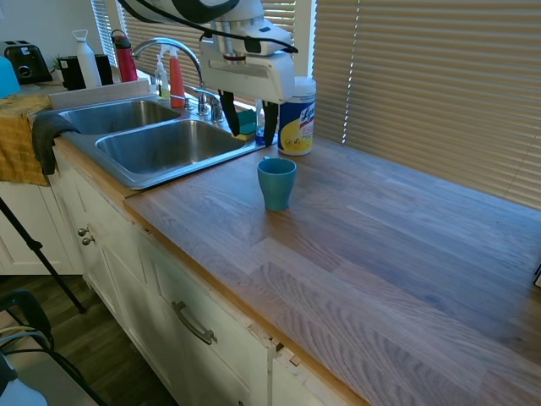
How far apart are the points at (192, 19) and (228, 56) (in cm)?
11.6
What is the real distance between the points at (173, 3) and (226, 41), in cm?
11.2
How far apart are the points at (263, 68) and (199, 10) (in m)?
0.134
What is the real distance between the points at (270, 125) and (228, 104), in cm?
10.0
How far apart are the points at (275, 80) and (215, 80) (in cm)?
15.0
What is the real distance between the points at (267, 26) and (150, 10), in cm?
17.2
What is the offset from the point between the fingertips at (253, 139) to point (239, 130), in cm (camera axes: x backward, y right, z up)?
-2.0, -2.9, 2.1
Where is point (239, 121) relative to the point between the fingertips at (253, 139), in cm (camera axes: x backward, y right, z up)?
-1.1, -2.8, 3.8
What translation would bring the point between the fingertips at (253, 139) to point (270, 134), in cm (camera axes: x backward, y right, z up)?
4.4, 3.5, 0.0
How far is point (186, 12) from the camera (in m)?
0.423
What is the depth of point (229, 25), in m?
0.498
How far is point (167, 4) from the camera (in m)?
0.423
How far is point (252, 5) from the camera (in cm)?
49.3
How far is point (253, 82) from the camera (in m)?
0.556
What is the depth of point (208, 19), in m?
0.445
